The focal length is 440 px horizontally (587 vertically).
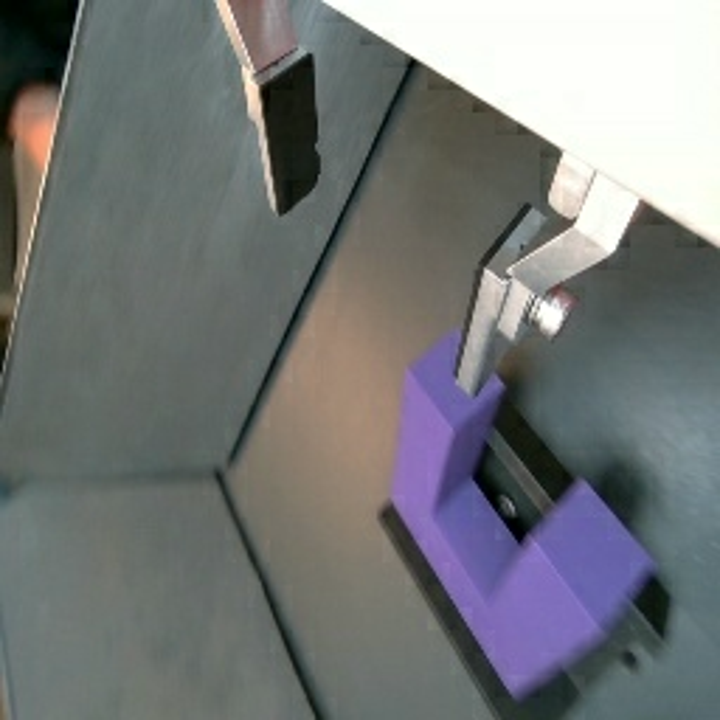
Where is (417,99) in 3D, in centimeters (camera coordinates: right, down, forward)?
(4.5, -13.4, 30.0)

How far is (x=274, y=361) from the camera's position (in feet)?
1.258

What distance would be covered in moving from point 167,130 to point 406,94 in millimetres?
175

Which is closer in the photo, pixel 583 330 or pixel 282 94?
pixel 282 94

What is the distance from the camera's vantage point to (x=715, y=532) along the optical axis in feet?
0.639

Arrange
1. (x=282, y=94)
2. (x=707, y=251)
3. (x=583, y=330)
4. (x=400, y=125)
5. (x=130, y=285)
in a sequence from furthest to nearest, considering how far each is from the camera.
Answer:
1. (x=130, y=285)
2. (x=400, y=125)
3. (x=583, y=330)
4. (x=707, y=251)
5. (x=282, y=94)

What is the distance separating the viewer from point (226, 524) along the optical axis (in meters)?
0.402

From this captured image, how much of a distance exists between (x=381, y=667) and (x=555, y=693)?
123 millimetres

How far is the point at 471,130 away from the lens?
0.901 feet

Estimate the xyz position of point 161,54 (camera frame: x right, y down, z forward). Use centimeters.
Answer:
(-13.4, -16.1, 30.5)

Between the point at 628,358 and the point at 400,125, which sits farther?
the point at 400,125

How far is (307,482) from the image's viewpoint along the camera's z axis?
0.354 m

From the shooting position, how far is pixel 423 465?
0.690 ft

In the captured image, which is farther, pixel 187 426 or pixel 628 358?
pixel 187 426

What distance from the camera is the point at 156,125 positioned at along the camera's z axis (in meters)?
0.320

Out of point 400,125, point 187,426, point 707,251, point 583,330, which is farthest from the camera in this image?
point 187,426

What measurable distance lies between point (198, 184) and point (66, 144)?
0.101m

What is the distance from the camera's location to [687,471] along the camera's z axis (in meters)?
0.202

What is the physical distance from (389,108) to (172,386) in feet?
0.827

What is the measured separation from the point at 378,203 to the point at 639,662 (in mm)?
253

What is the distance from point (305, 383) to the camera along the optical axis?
1.179 ft

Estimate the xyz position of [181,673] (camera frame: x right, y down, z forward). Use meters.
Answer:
(-0.136, 0.189, 0.348)

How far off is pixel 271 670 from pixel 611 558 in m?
0.281
